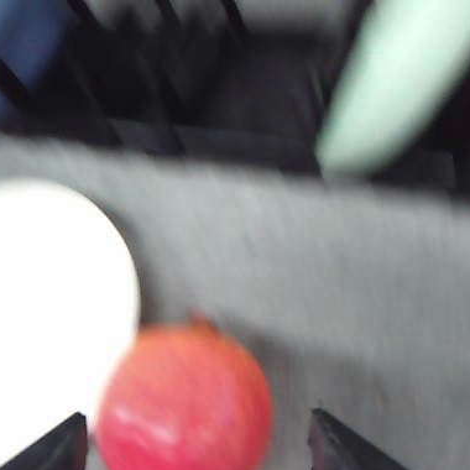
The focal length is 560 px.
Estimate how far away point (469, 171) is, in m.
0.26
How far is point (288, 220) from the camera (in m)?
0.31
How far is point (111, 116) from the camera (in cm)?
35.7
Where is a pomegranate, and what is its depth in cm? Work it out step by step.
Location: (183, 414)
Edges: (114, 373), (256, 467)
Size in pixels = √((256 - 114)² + (467 - 373)²) = 170 px
Physical size ≈ 6.8 cm
Distance = focal length × physical size / size in pixels = 560 × 6.8 / 170 = 22.4 cm
